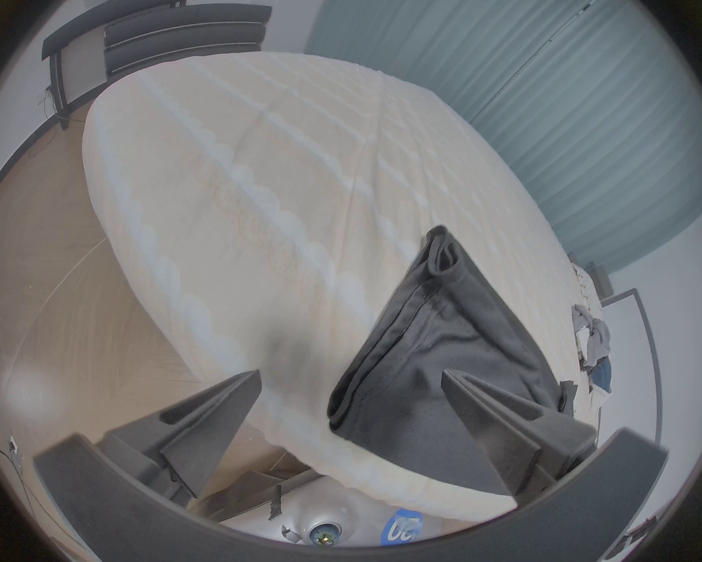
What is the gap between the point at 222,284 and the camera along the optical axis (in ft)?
0.32

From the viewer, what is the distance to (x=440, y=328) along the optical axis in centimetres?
14.6

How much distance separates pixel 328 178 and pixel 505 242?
31.7 centimetres

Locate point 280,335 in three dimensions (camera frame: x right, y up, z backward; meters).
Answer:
(-0.038, -0.029, -0.100)

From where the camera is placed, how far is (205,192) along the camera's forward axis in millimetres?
106

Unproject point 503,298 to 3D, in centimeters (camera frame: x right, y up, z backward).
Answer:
(19.8, -2.3, -21.7)

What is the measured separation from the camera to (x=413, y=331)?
135 millimetres

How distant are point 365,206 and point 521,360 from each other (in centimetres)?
23.8

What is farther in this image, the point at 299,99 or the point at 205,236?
the point at 299,99

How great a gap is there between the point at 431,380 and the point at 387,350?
0.04m

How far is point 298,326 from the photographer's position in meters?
0.10

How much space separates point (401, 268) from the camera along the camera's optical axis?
15.5 centimetres

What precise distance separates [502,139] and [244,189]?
1.68 meters

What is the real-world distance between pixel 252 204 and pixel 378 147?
176 mm

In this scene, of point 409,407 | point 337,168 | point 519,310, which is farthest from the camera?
point 519,310

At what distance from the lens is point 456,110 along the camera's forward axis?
100.9cm

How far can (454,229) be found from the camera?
21.6cm

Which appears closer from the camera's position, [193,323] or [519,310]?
[193,323]

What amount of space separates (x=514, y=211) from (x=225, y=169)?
2.029ft

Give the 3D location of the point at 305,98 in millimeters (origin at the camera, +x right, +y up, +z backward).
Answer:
(-60, 241, -199)

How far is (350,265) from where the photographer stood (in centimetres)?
13.3

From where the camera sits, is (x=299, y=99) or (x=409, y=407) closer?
(x=409, y=407)

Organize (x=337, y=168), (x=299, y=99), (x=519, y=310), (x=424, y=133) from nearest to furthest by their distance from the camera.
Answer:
(x=337, y=168)
(x=299, y=99)
(x=519, y=310)
(x=424, y=133)
